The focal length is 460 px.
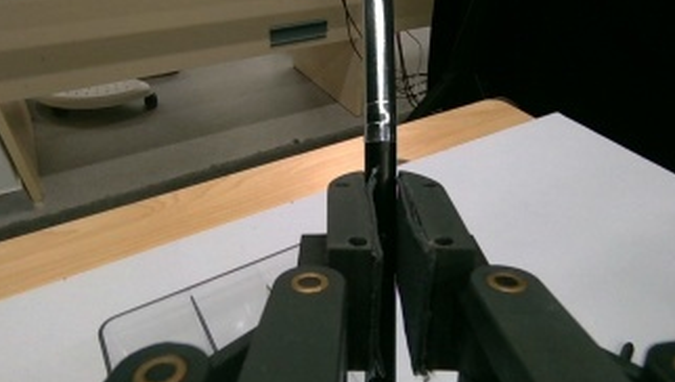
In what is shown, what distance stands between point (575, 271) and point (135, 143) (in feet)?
5.133

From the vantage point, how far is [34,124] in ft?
5.582

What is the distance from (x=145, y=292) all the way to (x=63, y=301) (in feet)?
0.193

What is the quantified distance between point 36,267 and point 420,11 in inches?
64.19

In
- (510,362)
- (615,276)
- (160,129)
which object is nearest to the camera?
(510,362)

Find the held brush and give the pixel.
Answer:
(376, 91)

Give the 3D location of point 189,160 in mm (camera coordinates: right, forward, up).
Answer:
(-507, 1559, 105)

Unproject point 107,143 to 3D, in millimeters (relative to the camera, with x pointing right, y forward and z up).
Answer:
(-821, 1617, 169)

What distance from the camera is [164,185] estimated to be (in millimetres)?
1446

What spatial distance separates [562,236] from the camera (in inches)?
16.49

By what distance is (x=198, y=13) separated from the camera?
4.289 ft

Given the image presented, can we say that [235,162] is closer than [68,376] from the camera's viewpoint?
No

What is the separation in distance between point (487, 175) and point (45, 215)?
4.312 ft

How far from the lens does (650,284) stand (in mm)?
377

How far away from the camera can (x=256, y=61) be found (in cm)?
224.1

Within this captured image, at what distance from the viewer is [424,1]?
5.565 ft

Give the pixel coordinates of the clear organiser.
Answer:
(196, 315)

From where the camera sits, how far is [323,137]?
67.14 inches

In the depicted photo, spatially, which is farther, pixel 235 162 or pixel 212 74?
pixel 212 74
